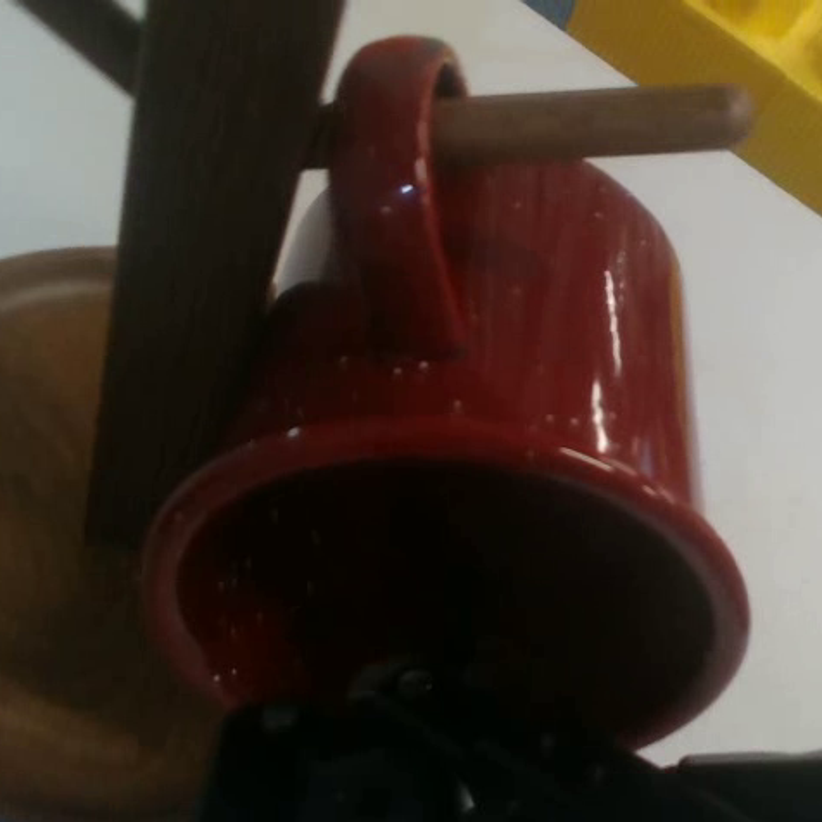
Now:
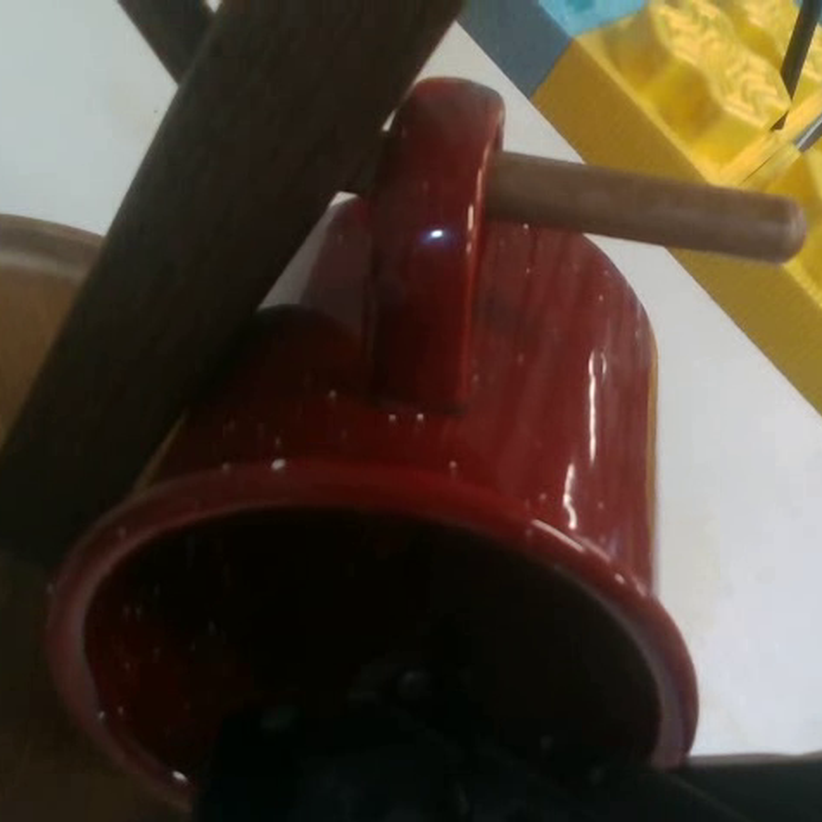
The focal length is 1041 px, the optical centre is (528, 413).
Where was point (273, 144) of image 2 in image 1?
[229, 141]
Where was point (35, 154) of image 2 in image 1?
[86, 187]
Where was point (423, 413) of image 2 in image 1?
[426, 361]
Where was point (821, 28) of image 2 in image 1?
out of view
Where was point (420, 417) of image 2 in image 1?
[423, 365]
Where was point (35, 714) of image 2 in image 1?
[174, 689]
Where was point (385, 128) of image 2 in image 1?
[327, 104]
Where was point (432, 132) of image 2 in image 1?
[372, 96]
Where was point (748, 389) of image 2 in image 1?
out of view
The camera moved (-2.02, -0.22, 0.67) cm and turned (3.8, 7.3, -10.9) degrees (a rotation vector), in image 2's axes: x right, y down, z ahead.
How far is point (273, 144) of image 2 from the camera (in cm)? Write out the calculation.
Match in image 1: (229, 141)
Lens distortion: small
With the camera's turn undone = (229, 141) rotated by (-3.8, -7.3, 10.9) degrees = (140, 138)
Parallax in x = 140 - 273 = -133 px
Pixels from centre = 140 - 528 = -388 px
Depth = (focal length * move right - pixels from centre * move ahead) / parallax = (1041 * (-2.02) - (-388) * 0.67) / (-133) = (-2102.82 - (-259.96)) / (-133) = -1842.86 / (-133) = 13.9 cm
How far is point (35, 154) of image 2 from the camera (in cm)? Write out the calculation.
Match in image 1: (86, 187)
Lens distortion: small
With the camera's turn undone = (86, 187) rotated by (-3.8, -7.3, 10.9) degrees = (-23, 151)
Parallax in x = -23 - 35 = -58 px
Pixels from centre = -23 - 528 = -551 px
Depth = (focal length * move right - pixels from centre * move ahead) / parallax = (1041 * (-2.02) - (-551) * 0.67) / (-58) = (-2102.82 - (-369.17)) / (-58) = -1733.65 / (-58) = 29.9 cm
